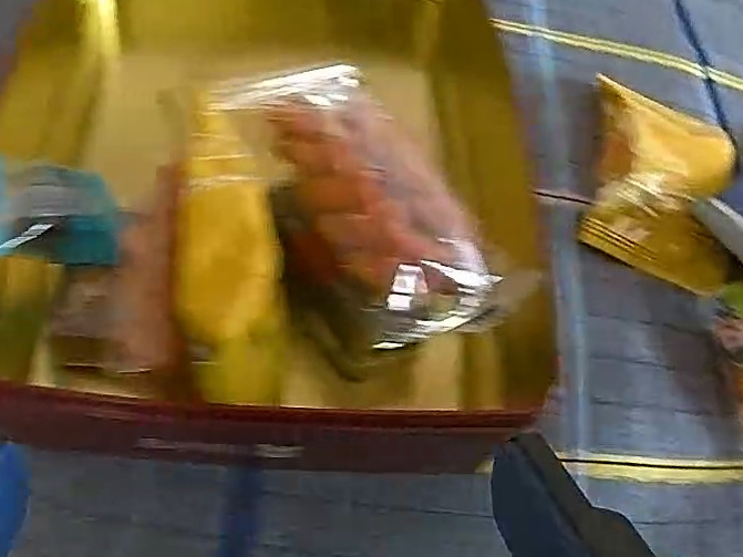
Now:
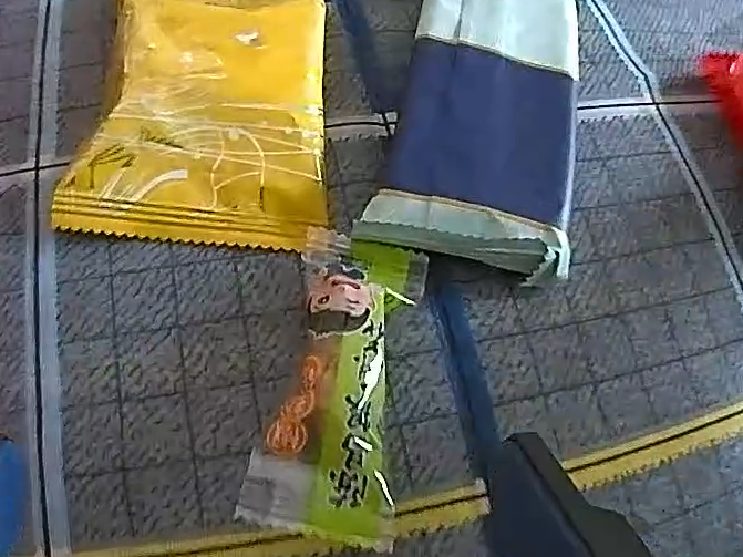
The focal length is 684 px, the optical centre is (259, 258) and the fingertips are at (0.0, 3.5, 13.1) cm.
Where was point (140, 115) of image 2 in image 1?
[642, 186]
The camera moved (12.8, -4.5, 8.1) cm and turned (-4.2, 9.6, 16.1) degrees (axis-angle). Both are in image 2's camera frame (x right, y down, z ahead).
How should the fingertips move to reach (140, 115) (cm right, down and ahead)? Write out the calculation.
Same point in image 1: (642, 186)
Lens distortion: too large to triangulate
Depth by eye ≈ 17.8 cm
Right of the camera = (x - centre x) * depth / focal length = (140 - 259) * 17.8 / 684 = -3.1 cm
Down from the camera = (y - centre y) * depth / focal length = (115 - 258) * 17.8 / 684 = -3.7 cm
Offset = (right, down, depth) - fingertips = (-3.1, -3.7, 17.8) - (0.0, 3.5, 13.1) = (-3.1, -7.2, 4.7) cm
If I closed now, would that point be between the fingertips? no
